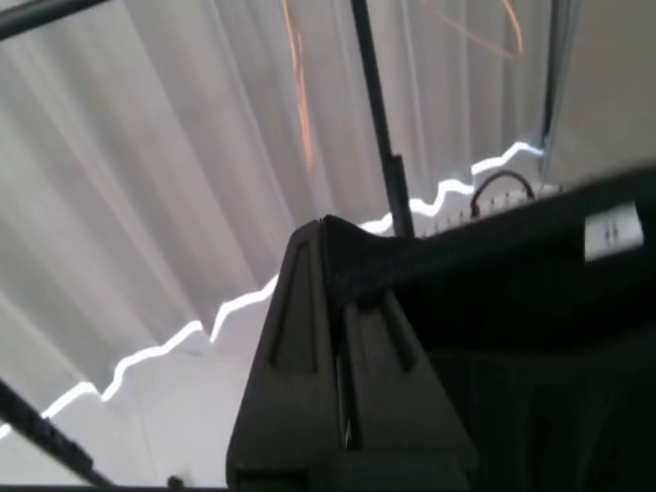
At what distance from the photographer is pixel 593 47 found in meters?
1.50

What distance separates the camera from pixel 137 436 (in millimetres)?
1297

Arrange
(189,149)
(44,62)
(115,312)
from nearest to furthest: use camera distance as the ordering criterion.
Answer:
1. (44,62)
2. (189,149)
3. (115,312)

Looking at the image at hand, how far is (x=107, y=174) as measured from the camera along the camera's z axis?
1201 millimetres

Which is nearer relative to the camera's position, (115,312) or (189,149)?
(189,149)

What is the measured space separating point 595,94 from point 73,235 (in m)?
1.73

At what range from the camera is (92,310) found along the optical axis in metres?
1.39

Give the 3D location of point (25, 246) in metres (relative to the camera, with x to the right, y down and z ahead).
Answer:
(-0.866, 0.002, 1.187)

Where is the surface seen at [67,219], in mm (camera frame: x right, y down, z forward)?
(-748, -77, 1208)

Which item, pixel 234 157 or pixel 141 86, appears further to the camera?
pixel 234 157

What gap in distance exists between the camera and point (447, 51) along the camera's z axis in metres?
1.62

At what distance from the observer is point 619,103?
4.920 ft

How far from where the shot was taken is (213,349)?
151.4cm

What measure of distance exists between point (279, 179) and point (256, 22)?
0.48 meters

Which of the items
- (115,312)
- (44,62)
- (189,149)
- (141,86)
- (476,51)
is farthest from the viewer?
(476,51)

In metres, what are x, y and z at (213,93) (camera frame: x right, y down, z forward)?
(-0.329, -0.440, 1.255)

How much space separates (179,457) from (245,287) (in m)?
0.62

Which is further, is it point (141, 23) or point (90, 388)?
point (90, 388)

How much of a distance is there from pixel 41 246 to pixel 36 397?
0.55 meters

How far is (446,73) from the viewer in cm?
165.8

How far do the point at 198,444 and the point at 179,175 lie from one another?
795 mm

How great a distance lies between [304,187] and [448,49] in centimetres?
71.6

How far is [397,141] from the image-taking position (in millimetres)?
1671
